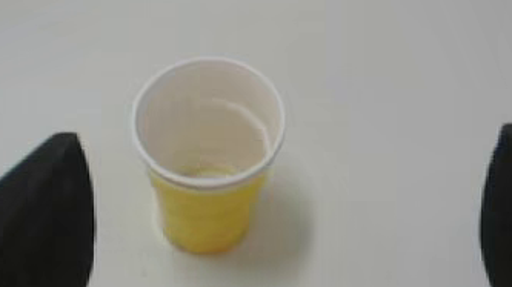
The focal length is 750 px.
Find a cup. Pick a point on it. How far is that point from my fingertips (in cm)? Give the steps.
Where the fingertips would meet: pixel (294, 194), depth ~ 12.1 cm
Cup: pixel (208, 118), depth ~ 37.6 cm
Forward = object depth - fingertip depth = 37.6 - 12.1 = 25.5 cm
Right of the fingertips ~ -4.5 cm
Down from the fingertips ~ 1.6 cm
Total distance = sqrt(forward**2 + right**2 + down**2) = sqrt(25.5**2 + (-4.5)**2 + 1.6**2) = 25.9 cm
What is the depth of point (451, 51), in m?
0.485
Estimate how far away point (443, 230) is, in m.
0.403
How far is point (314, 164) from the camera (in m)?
0.422
